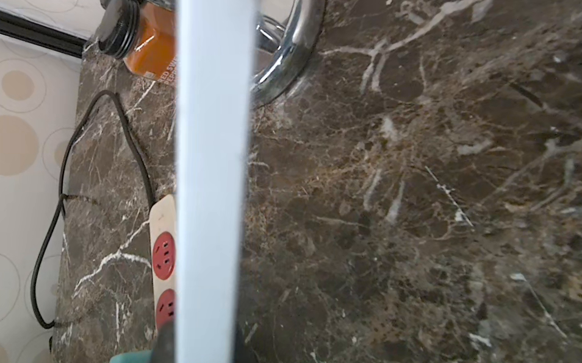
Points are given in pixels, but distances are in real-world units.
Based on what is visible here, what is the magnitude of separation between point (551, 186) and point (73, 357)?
559mm

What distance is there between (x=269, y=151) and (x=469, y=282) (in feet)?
0.508

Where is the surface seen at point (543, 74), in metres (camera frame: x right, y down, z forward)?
(0.110, -0.048, 0.210)

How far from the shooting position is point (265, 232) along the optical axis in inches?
12.63

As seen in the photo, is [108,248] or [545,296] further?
[108,248]

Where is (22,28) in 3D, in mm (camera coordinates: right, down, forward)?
(-509, -267, 660)

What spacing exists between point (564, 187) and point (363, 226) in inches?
3.80

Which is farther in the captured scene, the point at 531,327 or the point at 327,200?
the point at 327,200

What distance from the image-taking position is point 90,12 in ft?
2.243

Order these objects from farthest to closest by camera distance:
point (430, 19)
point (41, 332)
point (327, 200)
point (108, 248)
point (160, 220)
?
point (41, 332) → point (108, 248) → point (160, 220) → point (327, 200) → point (430, 19)

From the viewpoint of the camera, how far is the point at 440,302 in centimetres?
23.4

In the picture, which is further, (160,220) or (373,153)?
(160,220)

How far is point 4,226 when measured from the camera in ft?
2.026

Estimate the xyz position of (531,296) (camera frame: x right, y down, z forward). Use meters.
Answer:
(0.096, 0.042, 0.210)

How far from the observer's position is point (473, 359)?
0.733 feet

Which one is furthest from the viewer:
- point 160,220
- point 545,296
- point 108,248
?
point 108,248

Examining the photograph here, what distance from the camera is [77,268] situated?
22.40 inches

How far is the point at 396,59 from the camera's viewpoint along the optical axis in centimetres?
26.1

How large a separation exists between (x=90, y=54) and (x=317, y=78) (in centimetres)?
55.3

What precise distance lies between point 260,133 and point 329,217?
91 mm

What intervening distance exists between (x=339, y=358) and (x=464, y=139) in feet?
0.444

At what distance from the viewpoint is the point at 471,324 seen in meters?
0.225

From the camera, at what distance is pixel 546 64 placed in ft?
0.685
